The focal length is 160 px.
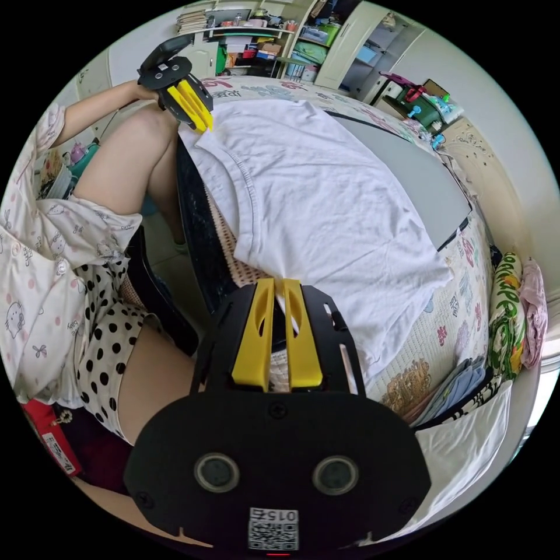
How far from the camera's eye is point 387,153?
0.461m

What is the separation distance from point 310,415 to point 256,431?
0.018 m

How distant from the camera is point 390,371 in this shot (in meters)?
0.307

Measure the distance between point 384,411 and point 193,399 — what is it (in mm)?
68

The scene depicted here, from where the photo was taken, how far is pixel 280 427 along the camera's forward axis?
1.59 inches

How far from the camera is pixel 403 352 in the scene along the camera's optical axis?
1.069 ft

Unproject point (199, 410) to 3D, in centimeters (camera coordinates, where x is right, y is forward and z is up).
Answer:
(-2.8, 4.3, -4.3)

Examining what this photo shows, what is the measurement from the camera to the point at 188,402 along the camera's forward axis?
45 mm

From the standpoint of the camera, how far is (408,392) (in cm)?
30.6

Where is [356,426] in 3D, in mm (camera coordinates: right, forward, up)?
(25, 39, -46)

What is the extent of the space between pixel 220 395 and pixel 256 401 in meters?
0.013

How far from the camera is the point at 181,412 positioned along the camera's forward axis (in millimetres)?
41

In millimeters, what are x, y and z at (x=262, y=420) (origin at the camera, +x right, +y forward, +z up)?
(-6, 42, -43)

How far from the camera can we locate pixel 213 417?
1.64 inches

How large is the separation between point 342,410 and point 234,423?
1.42 inches

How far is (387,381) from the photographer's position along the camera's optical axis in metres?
0.300
